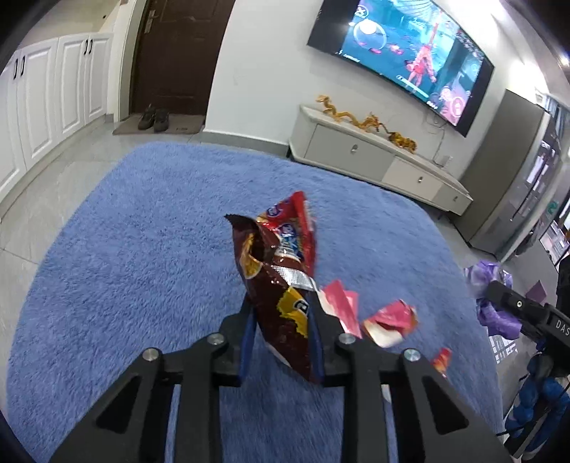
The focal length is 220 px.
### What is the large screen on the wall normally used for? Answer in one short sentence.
It's normally used for watching shows and videos.

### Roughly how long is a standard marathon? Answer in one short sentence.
A standard marathon is about 42.2 kilometres long.

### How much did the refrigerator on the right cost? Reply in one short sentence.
I can't tell what the refrigerator cost from what I see.

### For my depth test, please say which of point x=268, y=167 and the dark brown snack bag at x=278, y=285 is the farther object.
point x=268, y=167

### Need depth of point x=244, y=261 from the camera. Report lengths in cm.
roughly 10.8 cm

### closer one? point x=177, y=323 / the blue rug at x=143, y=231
point x=177, y=323

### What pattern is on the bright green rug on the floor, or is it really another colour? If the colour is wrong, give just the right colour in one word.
Blue

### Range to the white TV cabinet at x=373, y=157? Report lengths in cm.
roughly 124.2 cm

